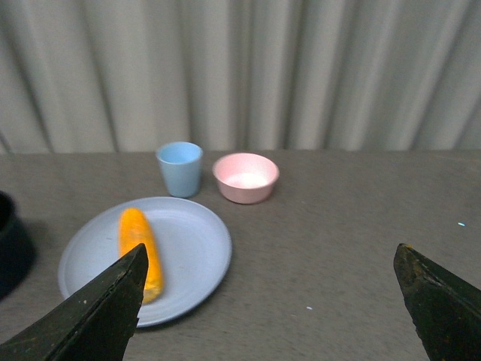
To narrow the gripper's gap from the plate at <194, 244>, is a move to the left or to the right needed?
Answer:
left
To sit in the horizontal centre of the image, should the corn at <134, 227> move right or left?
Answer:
right
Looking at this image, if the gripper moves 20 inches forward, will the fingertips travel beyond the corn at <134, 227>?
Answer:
yes
